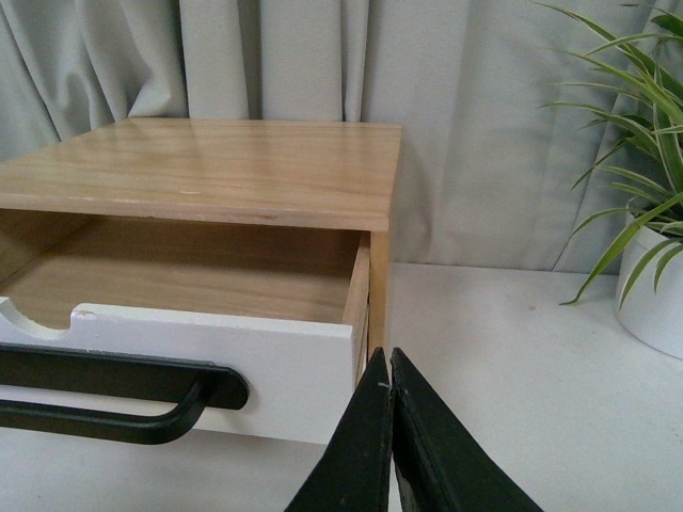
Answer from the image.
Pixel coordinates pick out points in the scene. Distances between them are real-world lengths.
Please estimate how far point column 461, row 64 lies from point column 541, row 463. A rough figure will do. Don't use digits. four hundred nine millimetres
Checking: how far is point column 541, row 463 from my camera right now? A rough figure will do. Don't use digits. three hundred fifty-four millimetres
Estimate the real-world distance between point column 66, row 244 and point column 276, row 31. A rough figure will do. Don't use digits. three hundred sixteen millimetres
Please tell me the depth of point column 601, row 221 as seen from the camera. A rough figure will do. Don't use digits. five hundred forty-three millimetres
